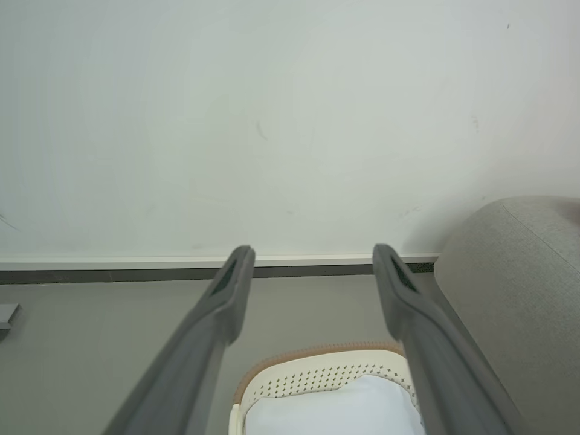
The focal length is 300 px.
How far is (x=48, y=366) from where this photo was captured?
1.724 feet

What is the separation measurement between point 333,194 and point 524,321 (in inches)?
16.28

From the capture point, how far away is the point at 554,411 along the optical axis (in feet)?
1.25

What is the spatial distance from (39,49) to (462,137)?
746 millimetres

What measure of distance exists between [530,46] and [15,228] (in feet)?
3.42

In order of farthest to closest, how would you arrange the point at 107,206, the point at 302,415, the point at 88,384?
the point at 107,206
the point at 88,384
the point at 302,415

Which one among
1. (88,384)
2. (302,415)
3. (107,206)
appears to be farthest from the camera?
(107,206)

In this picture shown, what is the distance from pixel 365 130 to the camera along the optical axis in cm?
57.0

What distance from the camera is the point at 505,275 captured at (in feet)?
1.59

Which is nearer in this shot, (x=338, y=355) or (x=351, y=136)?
(x=338, y=355)

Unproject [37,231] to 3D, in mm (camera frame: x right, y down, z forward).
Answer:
(-502, 27, 597)

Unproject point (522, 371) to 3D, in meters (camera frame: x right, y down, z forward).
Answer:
(0.379, 0.250, 0.436)

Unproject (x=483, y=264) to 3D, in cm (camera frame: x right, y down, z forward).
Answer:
(36.8, 8.9, 53.4)

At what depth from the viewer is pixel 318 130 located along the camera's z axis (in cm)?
55.7

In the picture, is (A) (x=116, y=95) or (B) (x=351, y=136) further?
(B) (x=351, y=136)

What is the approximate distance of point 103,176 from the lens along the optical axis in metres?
0.55

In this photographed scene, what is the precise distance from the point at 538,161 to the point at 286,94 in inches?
24.77

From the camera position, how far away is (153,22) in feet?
1.41

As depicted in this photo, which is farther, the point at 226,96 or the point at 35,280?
the point at 35,280

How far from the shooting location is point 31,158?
0.52 meters

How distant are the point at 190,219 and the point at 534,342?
656mm

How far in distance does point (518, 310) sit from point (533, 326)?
32mm

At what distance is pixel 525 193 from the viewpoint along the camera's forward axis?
724 mm
